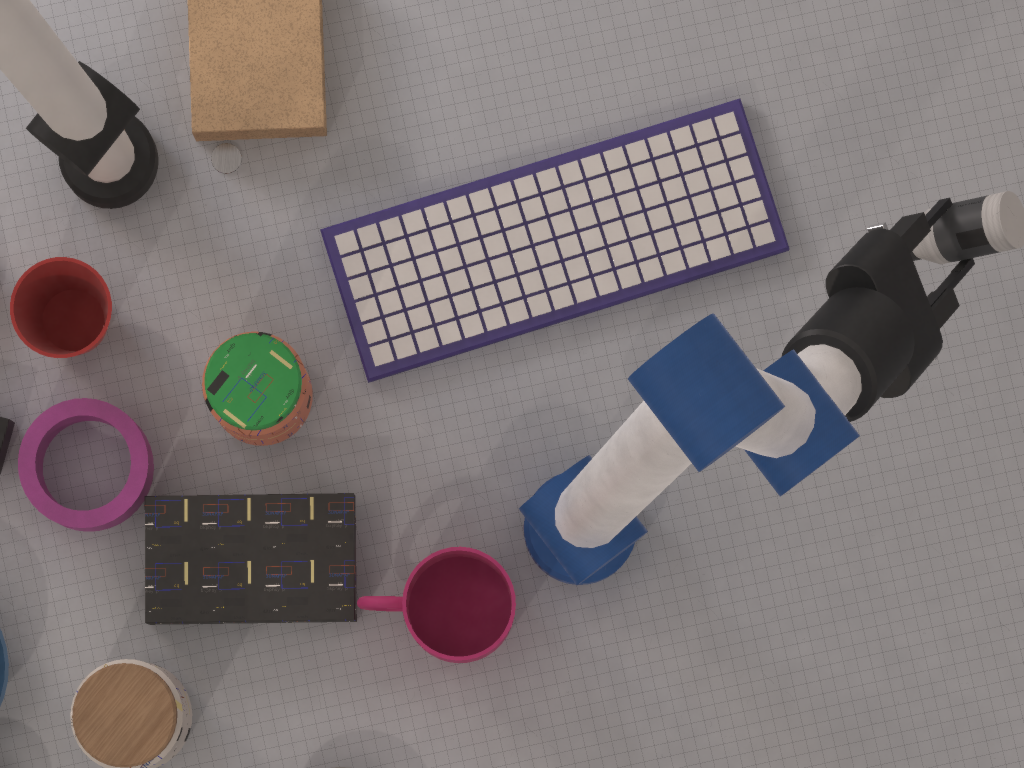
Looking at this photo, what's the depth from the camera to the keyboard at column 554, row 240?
In this image, the depth of the keyboard at column 554, row 240 is roughly 2.9m.

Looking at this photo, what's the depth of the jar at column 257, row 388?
In this image, the depth of the jar at column 257, row 388 is roughly 2.7m.

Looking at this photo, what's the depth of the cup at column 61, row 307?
In this image, the depth of the cup at column 61, row 307 is roughly 2.9m.

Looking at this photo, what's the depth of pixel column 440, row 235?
In this image, the depth of pixel column 440, row 235 is roughly 2.9m.

